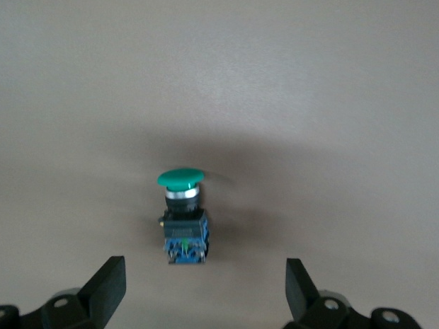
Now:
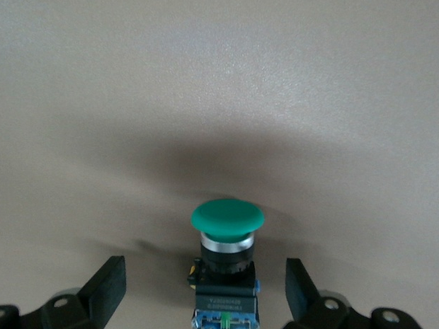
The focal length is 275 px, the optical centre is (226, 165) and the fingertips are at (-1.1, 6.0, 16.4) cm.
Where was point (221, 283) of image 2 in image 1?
[178, 218]
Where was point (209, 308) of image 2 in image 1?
[173, 236]
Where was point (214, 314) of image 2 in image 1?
[177, 240]
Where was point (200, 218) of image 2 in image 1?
[163, 178]
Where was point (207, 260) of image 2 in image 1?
[170, 206]
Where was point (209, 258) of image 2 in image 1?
[170, 204]
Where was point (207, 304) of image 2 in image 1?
[171, 233]
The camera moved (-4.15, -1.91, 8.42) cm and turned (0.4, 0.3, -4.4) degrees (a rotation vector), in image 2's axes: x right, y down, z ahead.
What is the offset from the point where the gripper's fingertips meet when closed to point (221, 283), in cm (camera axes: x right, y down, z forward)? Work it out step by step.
Same point in image 1: (178, 218)
Lens distortion: small
Corrected for the turn = (178, 218) rotated by (-0.4, -0.3, 4.4) degrees = (172, 216)
Shift in y = 216 - 283 = -67 px
Pixels from centre = 216 - 165 = 51 px
Depth = (focal length * move down - pixels from centre * move ahead) / shift = (275 * (-1.91) - 51 * 8.42) / (-67) = (-525.25 - 429.42) / (-67) = -954.67 / (-67) = 14.2 cm
Right of the camera = (x - centre x) * depth / focal length = (221 - 226) * 14.2 / 275 = -0.3 cm
Down from the camera = (y - centre y) * depth / focal length = (283 - 165) * 14.2 / 275 = 6.1 cm
From the fingertips = (right, down, depth) - fingertips = (-0.3, 6.1, 14.2) - (-1.1, 6.0, 16.4) = (0.8, 0.1, -2.2) cm
If I closed now, would that point be between the fingertips? yes
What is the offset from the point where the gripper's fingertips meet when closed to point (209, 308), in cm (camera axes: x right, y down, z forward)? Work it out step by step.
Same point in image 1: (173, 236)
Lens distortion: small
Corrected for the turn = (173, 236) rotated by (-0.4, -0.3, 4.4) degrees = (166, 234)
Shift in y = 234 - 308 = -74 px
Pixels from centre = 234 - 165 = 69 px
Depth = (focal length * move down - pixels from centre * move ahead) / shift = (275 * (-1.91) - 69 * 8.42) / (-74) = (-525.25 - 580.98) / (-74) = -1106.23 / (-74) = 14.9 cm
Right of the camera = (x - centre x) * depth / focal length = (209 - 226) * 14.9 / 275 = -0.9 cm
Down from the camera = (y - centre y) * depth / focal length = (308 - 165) * 14.9 / 275 = 7.7 cm
From the fingertips = (right, down, depth) - fingertips = (-0.9, 7.7, 14.9) - (-1.1, 6.0, 16.4) = (0.2, 1.7, -1.5) cm
If I closed now, would that point be between the fingertips? maybe
